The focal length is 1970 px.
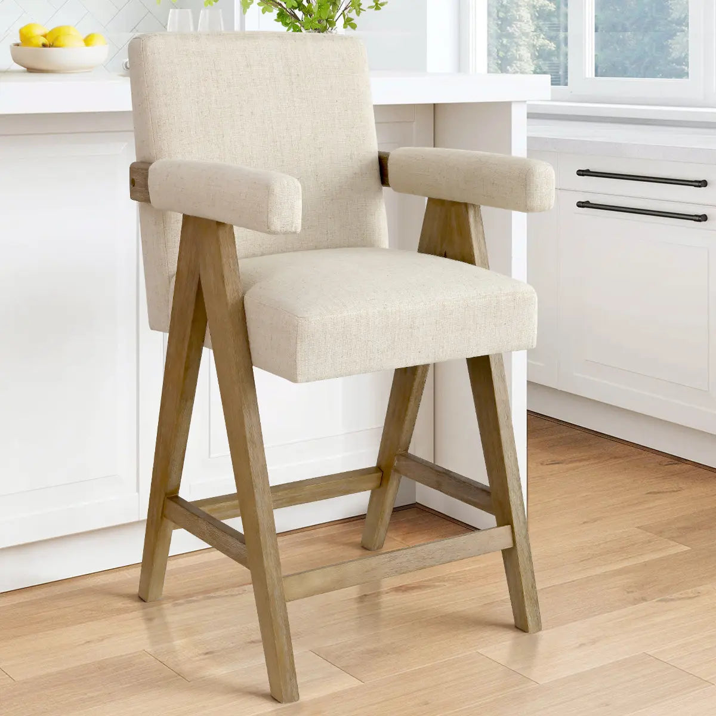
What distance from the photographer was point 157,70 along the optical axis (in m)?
3.35

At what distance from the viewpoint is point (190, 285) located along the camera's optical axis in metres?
3.23

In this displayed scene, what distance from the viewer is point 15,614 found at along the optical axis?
3.77 metres

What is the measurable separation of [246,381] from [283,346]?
0.57 feet

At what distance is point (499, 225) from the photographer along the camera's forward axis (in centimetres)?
428

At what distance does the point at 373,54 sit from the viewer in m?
8.00

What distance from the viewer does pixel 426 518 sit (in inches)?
184

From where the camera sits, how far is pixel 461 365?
4581 millimetres

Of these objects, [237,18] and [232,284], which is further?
[237,18]

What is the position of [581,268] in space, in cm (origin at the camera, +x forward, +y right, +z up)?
(588, 67, 27)

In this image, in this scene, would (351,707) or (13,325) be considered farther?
(13,325)

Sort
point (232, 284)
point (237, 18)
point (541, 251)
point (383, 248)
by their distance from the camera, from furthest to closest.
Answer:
point (237, 18)
point (541, 251)
point (383, 248)
point (232, 284)

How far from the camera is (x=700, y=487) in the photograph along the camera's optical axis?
508 centimetres

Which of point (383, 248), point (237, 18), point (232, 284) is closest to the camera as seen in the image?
point (232, 284)

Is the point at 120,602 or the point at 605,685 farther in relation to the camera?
the point at 120,602

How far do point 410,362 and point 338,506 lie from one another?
5.17 ft

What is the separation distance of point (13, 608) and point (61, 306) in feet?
1.95

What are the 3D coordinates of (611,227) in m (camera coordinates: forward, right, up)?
(5.66, 0.73, 0.38)

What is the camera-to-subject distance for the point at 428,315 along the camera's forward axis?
306 centimetres

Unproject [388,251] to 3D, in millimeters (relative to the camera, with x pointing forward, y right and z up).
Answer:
(3610, 55, 195)

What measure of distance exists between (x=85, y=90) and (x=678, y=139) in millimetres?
2406

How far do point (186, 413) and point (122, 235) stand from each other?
21.4 inches

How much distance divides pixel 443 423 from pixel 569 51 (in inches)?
114
